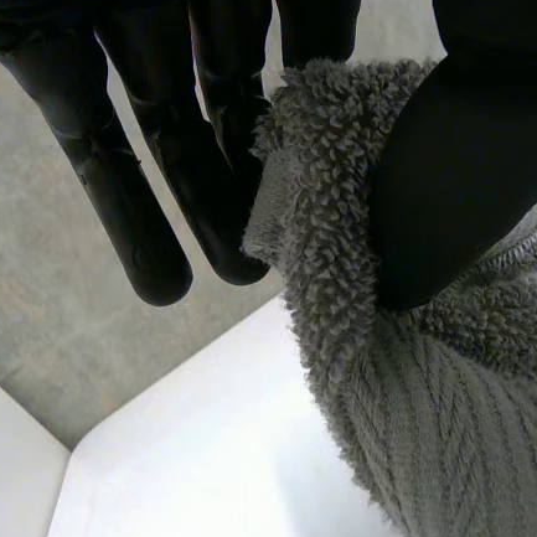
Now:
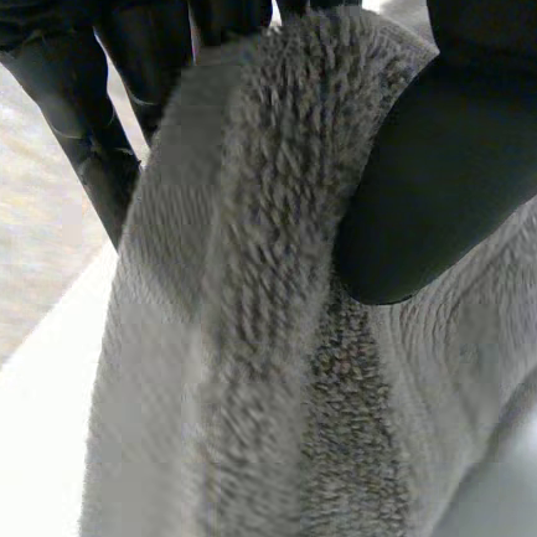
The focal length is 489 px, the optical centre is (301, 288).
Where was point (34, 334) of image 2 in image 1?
[225, 334]
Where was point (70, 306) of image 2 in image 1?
[259, 321]
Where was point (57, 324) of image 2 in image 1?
[247, 332]
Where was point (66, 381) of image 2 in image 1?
[250, 379]
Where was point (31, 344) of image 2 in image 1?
[222, 341]
